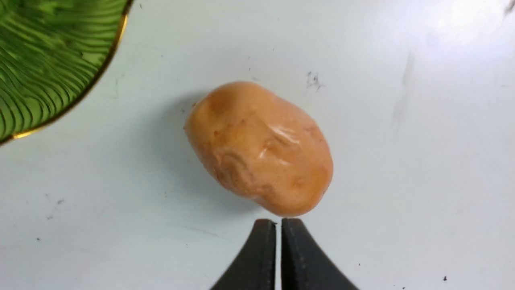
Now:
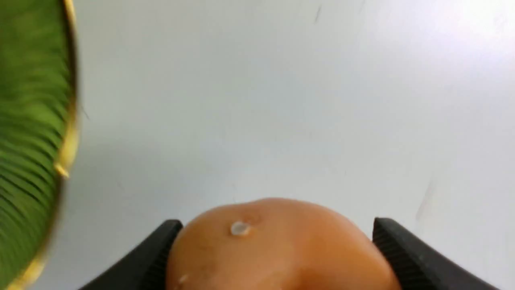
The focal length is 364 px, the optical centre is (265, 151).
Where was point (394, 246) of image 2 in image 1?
on the gripper
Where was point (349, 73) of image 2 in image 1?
[315, 38]
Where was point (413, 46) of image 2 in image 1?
[352, 21]
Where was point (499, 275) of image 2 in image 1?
[469, 193]
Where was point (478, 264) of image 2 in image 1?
[445, 181]
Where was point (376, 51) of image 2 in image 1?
[329, 25]
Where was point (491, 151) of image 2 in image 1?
[424, 87]
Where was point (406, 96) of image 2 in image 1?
[354, 50]
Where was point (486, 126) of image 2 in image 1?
[415, 69]
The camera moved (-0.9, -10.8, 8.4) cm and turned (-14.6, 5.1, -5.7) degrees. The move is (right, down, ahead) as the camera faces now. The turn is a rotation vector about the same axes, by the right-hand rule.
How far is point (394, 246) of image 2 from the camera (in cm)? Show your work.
Same point in image 1: it moves with the camera, so can't triangulate
Depth ≈ 9.7 cm
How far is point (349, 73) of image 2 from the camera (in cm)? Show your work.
Same point in image 1: (315, 38)
Lens distortion: small
With the camera's turn undone = (315, 38) rotated by (14.6, -5.1, 5.7) degrees = (303, -68)
Shift in y = -68 - 73 = -141 px
Pixels from centre = -68 - 151 = -219 px
Depth = (focal length * move down - pixels from centre * move ahead) / shift = (364 * (-10.8) - (-219) * 8.4) / (-141) = (-3931.2 - (-1839.6)) / (-141) = -2091.6 / (-141) = 14.8 cm
